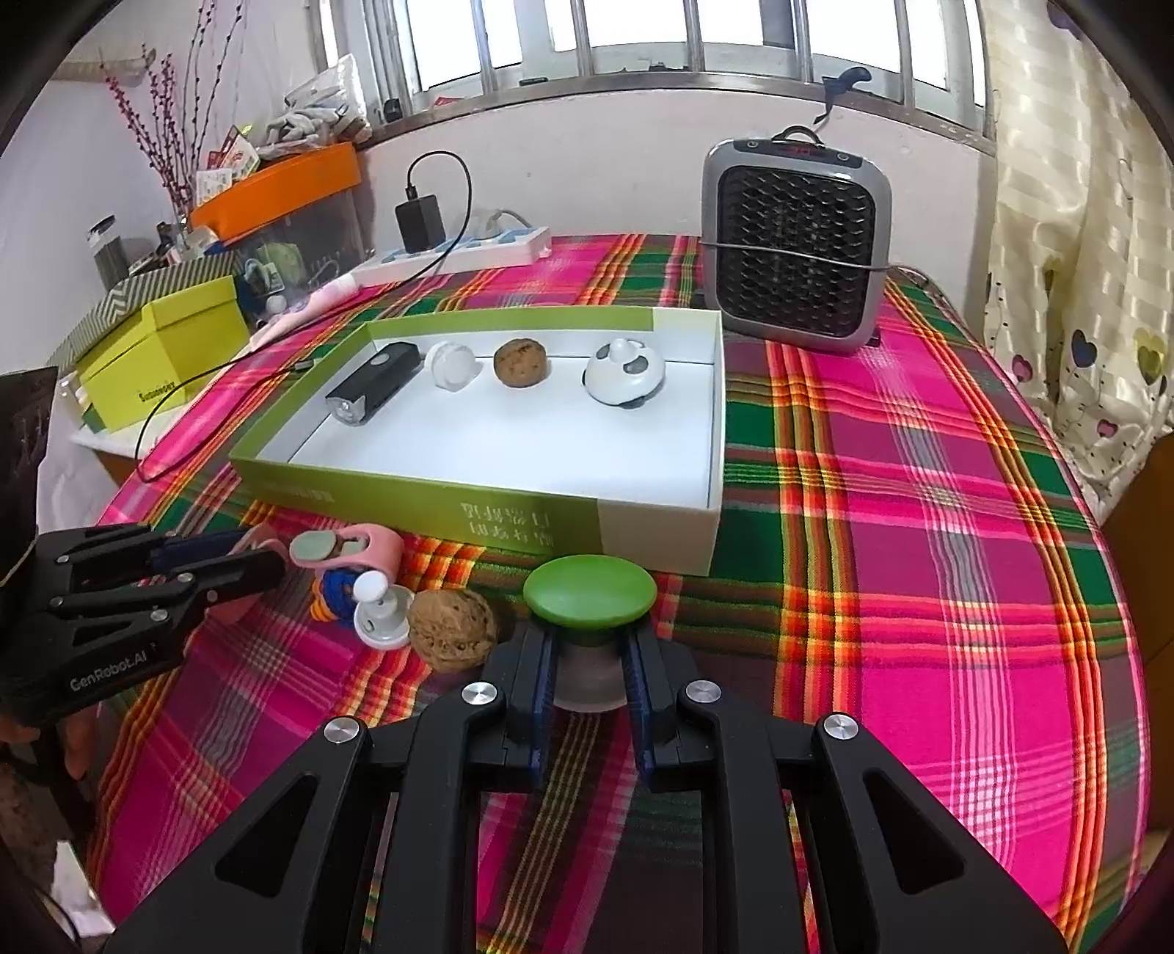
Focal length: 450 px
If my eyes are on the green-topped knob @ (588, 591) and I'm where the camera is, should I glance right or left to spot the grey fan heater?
right
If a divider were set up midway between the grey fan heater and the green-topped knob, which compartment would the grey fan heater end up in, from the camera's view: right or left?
right
